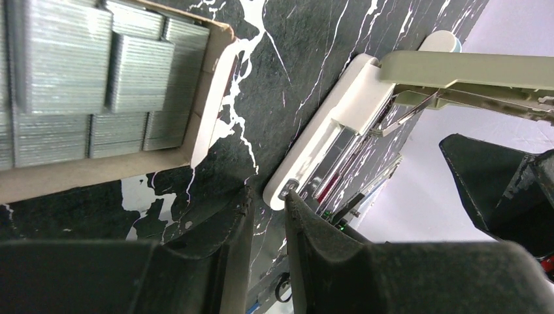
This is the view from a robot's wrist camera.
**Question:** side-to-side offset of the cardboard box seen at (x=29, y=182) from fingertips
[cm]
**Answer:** 4.7 cm left.

